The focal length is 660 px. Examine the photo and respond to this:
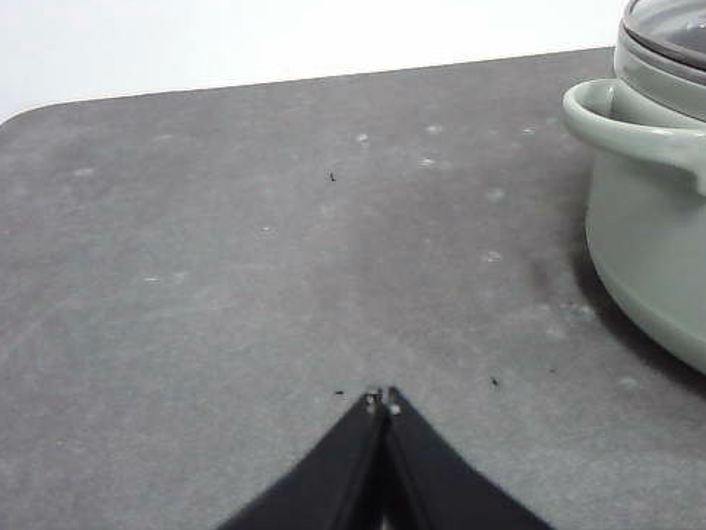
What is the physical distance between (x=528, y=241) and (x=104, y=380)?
10.06 inches

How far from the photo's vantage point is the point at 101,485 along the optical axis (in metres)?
0.281

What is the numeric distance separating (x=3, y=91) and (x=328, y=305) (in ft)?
1.857

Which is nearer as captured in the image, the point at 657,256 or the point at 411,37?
the point at 657,256

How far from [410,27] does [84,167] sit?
1.265 ft

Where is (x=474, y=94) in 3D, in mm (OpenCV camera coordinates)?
(120, -169, 654)

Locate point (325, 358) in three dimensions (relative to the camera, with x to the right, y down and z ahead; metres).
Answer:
(-0.014, 0.047, 0.336)

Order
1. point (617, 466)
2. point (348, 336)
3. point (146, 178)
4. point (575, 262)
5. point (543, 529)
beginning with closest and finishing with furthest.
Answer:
point (543, 529)
point (617, 466)
point (348, 336)
point (575, 262)
point (146, 178)

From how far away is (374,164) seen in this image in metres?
0.540

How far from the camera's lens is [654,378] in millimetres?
297

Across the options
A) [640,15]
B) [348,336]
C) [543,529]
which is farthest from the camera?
[348,336]

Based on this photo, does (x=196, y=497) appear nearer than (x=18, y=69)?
Yes

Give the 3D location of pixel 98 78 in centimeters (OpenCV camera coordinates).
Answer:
(-27.9, -20.6, 75.0)

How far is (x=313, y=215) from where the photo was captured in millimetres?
473

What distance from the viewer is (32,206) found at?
20.91 inches

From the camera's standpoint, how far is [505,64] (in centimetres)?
72.5

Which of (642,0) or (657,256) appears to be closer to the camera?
(657,256)

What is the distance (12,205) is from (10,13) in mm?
288

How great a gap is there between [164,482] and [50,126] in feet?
1.766

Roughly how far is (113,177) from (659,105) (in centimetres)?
44.8

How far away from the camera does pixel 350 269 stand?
0.406 metres

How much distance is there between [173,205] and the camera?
0.509 m

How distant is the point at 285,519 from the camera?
0.268 feet
